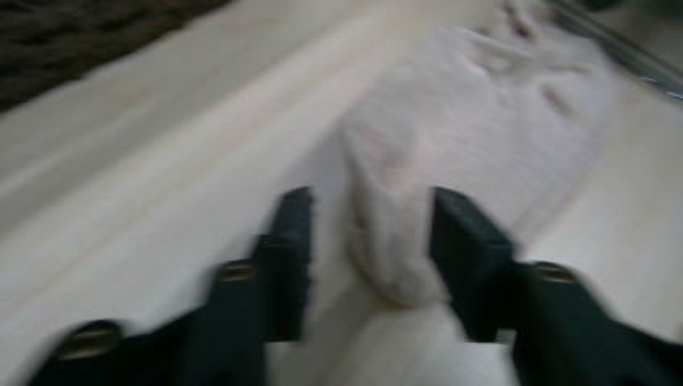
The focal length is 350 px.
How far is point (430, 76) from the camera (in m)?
0.179
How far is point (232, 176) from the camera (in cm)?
14.3
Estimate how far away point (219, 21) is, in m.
0.180
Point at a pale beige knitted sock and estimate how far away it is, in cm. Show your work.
Location: (480, 123)
Opposite edges: (399, 64), (538, 229)
Size in pixels = sqrt((538 - 399)^2 + (229 - 64)^2) = 216 px
Actual size ≈ 10.3 cm
Distance = focal length * actual size / size in pixels = 350 * 10.3 / 216 = 16.7 cm
